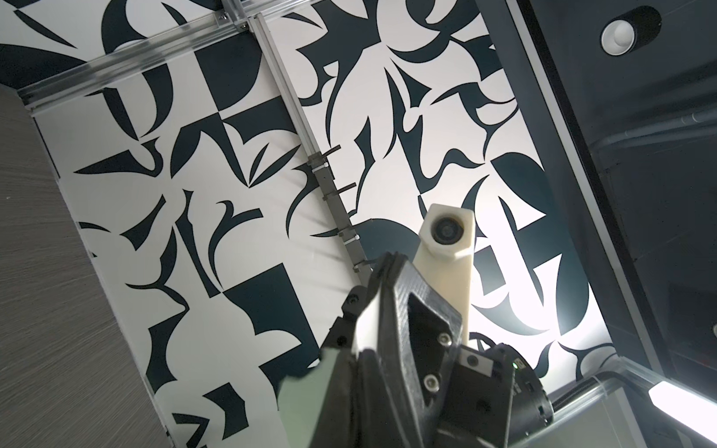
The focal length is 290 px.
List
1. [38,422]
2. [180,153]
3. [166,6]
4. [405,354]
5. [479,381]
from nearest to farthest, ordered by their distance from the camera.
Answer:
[405,354], [479,381], [38,422], [166,6], [180,153]

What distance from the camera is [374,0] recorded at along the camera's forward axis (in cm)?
63.6

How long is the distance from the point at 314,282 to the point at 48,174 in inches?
20.55

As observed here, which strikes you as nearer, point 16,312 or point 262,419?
point 16,312

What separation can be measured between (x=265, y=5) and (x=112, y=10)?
0.889ft

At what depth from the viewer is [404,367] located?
0.111 m

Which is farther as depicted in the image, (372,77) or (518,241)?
(518,241)

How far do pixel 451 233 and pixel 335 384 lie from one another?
13.9 centimetres

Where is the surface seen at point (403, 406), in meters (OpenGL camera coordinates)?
(0.016, -0.061, -0.111)

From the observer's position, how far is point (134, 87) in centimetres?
58.8

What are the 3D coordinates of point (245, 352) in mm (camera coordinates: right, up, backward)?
(-241, -252, -640)

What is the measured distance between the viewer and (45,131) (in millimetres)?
573

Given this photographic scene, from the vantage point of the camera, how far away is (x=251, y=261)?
633 millimetres

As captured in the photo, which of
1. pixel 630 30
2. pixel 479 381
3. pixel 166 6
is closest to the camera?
pixel 479 381

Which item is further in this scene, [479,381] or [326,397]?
[479,381]

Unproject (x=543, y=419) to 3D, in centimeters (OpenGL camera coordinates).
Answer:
(13.0, -12.8, -22.1)

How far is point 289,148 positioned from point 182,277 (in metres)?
0.340

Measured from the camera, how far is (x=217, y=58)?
0.604 m

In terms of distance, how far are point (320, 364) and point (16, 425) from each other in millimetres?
496

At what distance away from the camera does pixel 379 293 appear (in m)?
0.107

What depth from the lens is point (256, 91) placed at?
2.026 ft

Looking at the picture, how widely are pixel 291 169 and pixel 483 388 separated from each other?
1.827ft

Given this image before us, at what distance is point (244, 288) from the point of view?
634mm
